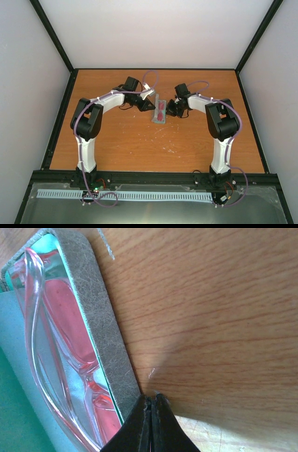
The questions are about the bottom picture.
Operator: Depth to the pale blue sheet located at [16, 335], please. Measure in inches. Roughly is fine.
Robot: Around 6 inches.
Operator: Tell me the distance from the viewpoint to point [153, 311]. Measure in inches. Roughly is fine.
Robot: Roughly 3 inches from the viewpoint.
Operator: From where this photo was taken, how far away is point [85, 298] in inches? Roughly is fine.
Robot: It's roughly 3 inches from the lens.
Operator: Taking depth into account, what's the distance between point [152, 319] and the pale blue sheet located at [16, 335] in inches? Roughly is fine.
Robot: Estimated: 6 inches.
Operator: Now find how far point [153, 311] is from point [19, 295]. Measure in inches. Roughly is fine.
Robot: Close to 4 inches.
